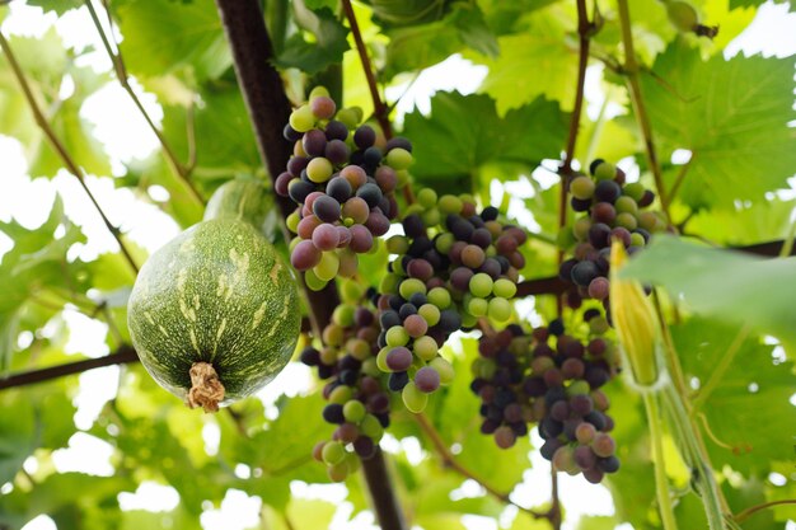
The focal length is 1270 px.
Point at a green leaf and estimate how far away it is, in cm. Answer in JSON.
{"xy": [480, 137], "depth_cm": 122.9}
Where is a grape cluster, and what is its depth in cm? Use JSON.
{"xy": [443, 287], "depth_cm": 98.9}
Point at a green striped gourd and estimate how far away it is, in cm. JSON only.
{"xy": [214, 312], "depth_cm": 99.1}
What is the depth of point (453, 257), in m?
1.009
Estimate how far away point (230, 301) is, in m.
0.998
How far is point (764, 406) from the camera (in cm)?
120.7
